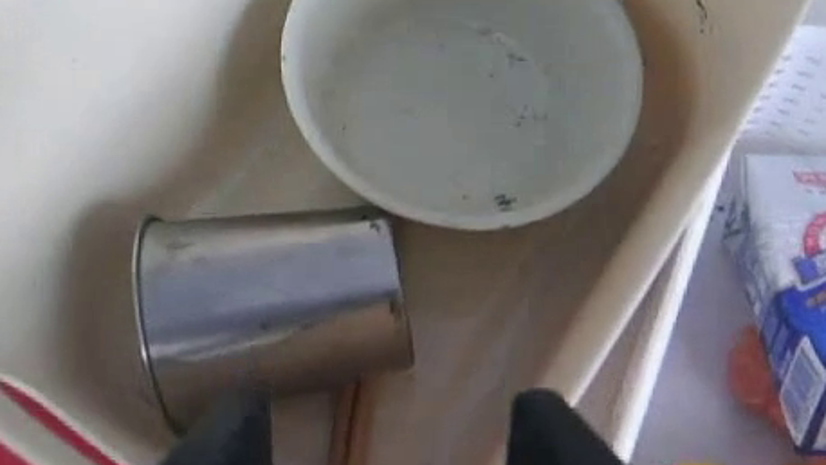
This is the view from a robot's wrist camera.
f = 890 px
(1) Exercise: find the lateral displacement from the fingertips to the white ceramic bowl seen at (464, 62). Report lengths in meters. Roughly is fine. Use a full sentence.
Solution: With respect to the gripper tips, the lateral displacement of the white ceramic bowl seen at (464, 62) is 0.03m right.
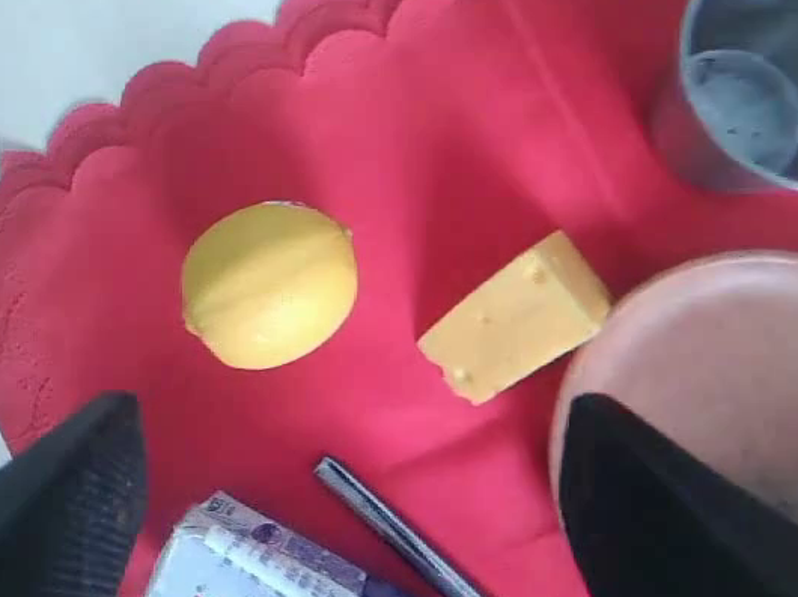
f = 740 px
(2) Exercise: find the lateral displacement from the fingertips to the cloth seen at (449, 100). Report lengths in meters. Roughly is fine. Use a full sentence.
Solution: With respect to the gripper tips, the lateral displacement of the cloth seen at (449, 100) is 0.04m right.
